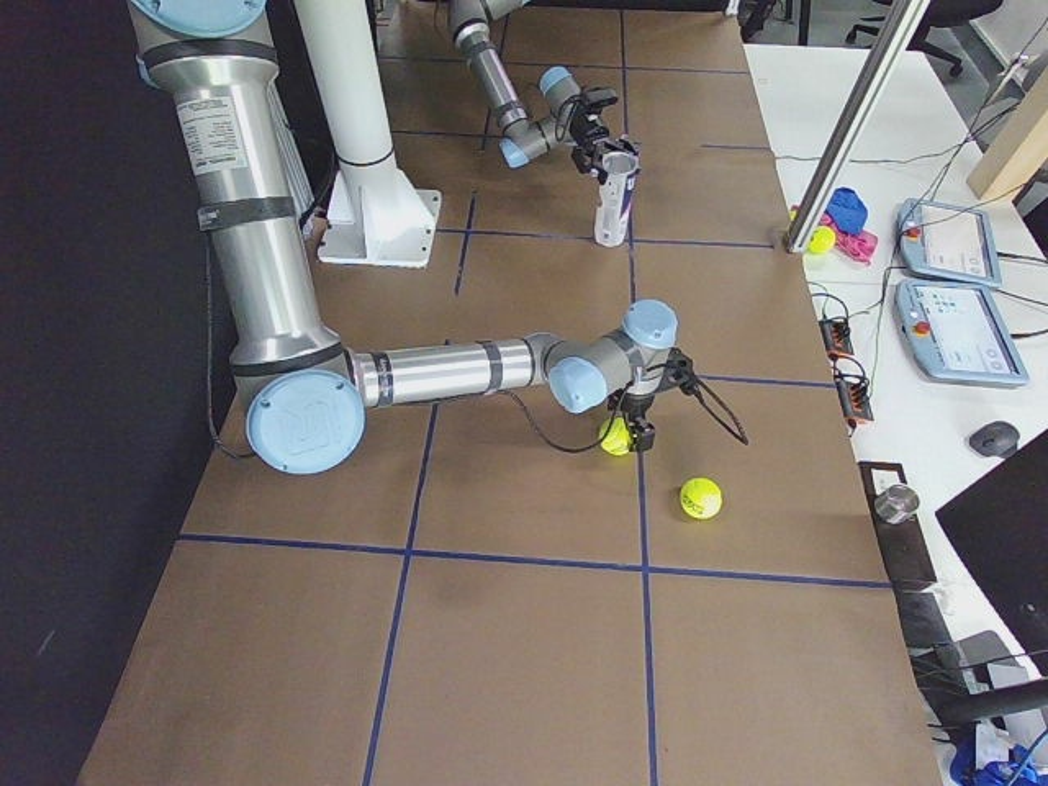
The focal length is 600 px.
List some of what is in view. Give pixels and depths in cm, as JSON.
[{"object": "yellow tennis ball", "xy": [701, 496], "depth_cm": 101.9}, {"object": "blue cloth", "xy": [845, 207], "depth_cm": 168.1}, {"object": "black computer mouse", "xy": [996, 438], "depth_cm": 124.8}, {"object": "silver metal cup", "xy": [896, 503], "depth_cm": 108.8}, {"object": "yellow ball on desk", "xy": [822, 241], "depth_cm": 154.9}, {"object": "aluminium frame post", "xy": [886, 61], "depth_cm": 105.9}]
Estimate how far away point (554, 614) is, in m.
0.967
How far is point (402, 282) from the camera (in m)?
1.388
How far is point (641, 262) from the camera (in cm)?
142.7
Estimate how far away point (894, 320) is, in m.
1.454
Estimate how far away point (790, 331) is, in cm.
130.5
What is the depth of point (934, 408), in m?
1.314
